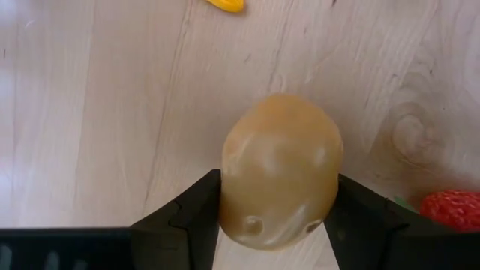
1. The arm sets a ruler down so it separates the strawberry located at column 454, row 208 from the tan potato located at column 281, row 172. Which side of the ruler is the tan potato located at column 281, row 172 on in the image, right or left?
left
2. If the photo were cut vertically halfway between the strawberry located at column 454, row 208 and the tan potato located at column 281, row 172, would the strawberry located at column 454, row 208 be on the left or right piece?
right
